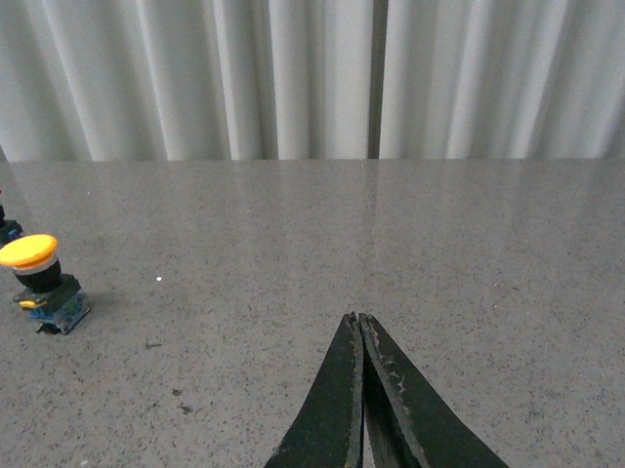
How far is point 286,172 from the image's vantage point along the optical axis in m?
0.63

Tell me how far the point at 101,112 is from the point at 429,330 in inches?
25.56

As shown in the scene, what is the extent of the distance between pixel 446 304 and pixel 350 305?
85 millimetres

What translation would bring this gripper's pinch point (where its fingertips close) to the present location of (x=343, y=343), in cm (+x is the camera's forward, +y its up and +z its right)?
(-1.6, 0.0, -0.1)

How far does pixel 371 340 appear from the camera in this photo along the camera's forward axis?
0.278ft

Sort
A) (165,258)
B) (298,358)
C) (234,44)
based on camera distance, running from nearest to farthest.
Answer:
(298,358), (165,258), (234,44)

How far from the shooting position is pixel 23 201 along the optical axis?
1.803 feet

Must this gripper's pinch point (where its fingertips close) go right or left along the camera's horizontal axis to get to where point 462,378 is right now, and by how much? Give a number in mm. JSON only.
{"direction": "right", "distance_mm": 98}

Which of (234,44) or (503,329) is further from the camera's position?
(234,44)

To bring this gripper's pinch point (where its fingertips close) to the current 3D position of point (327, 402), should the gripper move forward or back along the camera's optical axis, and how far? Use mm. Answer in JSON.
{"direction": "back", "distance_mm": 33}

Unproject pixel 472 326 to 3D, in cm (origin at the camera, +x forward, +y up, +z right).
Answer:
(31.8, -7.2, 13.1)

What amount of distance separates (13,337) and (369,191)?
43.3cm

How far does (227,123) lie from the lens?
695mm

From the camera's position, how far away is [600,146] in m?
0.67

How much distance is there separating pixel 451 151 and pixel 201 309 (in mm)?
534

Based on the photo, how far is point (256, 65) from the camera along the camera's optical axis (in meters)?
0.64

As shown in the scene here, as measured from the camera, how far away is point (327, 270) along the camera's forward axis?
39.0 centimetres

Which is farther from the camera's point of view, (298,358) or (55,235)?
(55,235)

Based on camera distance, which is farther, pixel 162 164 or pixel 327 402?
pixel 162 164

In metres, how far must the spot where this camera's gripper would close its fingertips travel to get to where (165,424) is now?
0.20

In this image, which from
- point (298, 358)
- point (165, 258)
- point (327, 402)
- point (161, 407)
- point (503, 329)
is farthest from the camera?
point (165, 258)

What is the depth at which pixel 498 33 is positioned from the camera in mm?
591

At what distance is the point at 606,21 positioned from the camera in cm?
57.8

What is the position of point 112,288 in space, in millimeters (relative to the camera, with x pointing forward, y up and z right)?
(370, -48, -192)

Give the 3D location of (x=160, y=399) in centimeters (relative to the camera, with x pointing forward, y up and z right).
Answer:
(26.3, -11.0, -10.3)

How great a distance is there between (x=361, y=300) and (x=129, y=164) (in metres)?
0.52

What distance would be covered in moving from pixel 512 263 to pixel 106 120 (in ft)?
2.21
